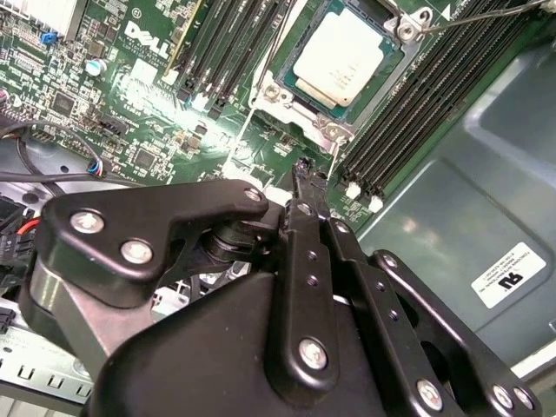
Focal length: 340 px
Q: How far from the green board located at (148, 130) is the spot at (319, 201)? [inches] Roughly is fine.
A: 5 inches
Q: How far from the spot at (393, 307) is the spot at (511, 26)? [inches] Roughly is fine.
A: 8 inches
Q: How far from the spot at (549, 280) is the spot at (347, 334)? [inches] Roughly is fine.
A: 4 inches
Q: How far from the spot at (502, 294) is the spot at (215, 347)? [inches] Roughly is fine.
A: 5 inches
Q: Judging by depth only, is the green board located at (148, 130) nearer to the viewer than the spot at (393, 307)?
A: no
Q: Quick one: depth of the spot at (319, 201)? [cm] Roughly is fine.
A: 14 centimeters
